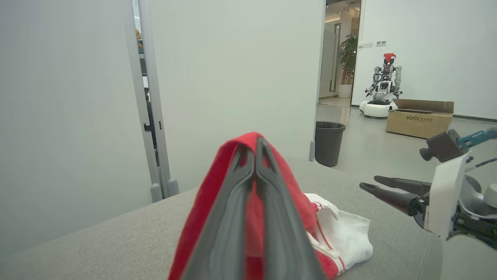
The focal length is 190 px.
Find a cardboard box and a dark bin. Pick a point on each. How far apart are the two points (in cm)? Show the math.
Cardboard box: at (419, 118), depth ≈ 215.7 cm
Dark bin: at (329, 143), depth ≈ 141.6 cm
Difference across the image ≈ 142.2 cm
Depth difference = 215.7 - 141.6 = 74.1 cm
Straight-line distance = √(difference across the image² + depth difference²) = √(142.2² + 74.1²) = 160.3 cm
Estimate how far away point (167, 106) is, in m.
0.787
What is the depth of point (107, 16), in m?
0.608
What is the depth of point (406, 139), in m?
2.231
